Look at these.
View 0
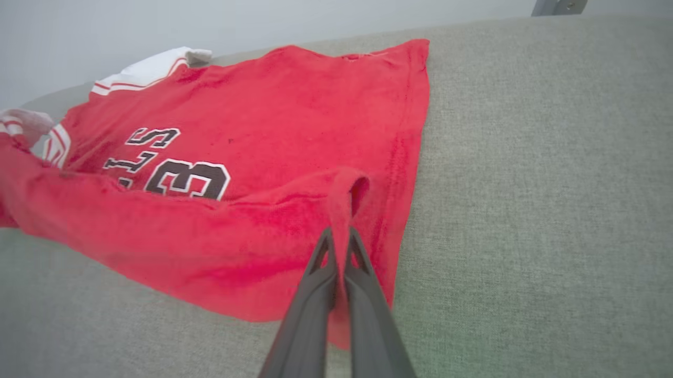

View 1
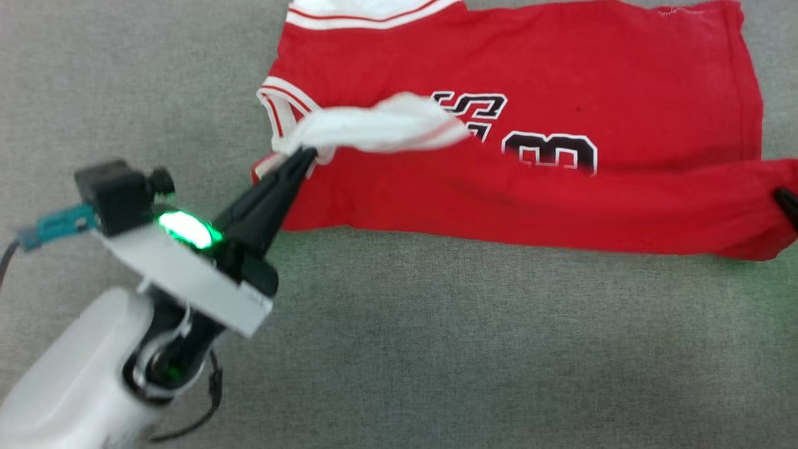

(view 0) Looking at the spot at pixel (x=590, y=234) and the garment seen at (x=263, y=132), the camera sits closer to the spot at pixel (x=590, y=234).
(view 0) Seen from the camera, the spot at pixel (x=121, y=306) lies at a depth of nineteen centimetres.
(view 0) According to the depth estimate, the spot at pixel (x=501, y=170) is seventeen centimetres from the camera.
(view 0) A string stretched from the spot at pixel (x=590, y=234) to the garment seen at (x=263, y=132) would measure twenty-three centimetres.
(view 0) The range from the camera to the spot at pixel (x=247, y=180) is twenty centimetres.
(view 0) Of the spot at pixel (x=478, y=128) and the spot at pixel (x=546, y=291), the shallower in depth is the spot at pixel (x=546, y=291).
